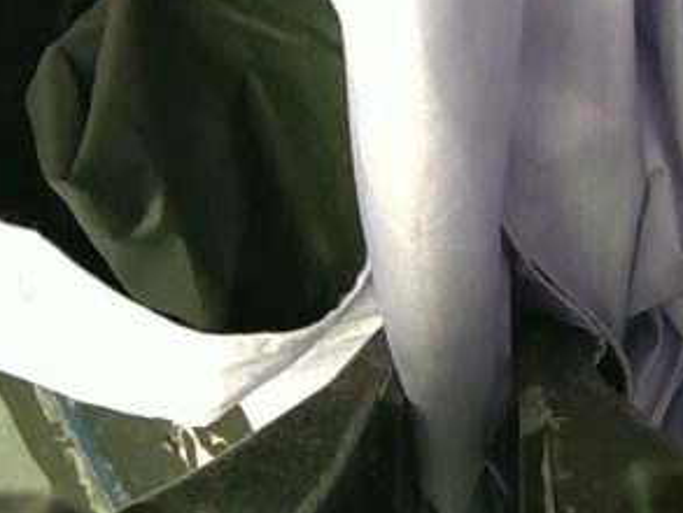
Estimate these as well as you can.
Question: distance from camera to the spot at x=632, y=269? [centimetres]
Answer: 13.1 centimetres

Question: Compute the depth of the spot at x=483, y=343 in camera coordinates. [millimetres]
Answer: 108 millimetres

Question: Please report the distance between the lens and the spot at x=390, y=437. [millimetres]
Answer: 103 millimetres

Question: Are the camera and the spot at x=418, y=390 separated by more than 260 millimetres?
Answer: no

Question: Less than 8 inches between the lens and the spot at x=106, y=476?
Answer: no

